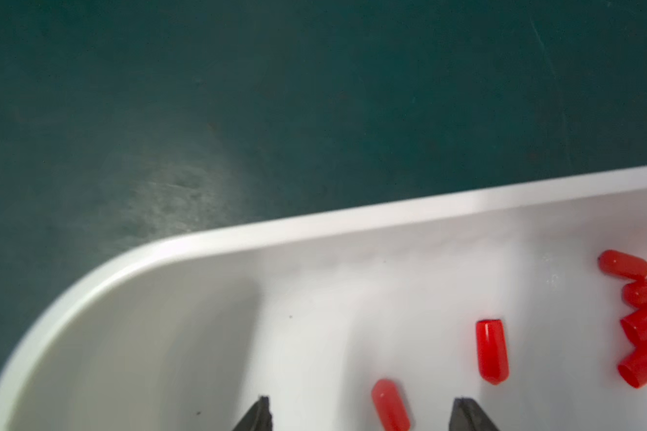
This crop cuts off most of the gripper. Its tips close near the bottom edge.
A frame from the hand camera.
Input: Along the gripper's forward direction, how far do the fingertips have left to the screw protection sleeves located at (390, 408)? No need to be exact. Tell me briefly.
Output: Approx. 3 centimeters.
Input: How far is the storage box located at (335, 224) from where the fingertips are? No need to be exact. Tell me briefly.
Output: Around 5 centimeters, I'd say.
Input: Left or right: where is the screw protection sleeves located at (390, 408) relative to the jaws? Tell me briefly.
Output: Right for the screw protection sleeves located at (390, 408).
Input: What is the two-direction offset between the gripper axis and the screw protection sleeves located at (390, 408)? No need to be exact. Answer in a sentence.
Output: It's 1 centimeter right and 4 centimeters down in the gripper's frame.
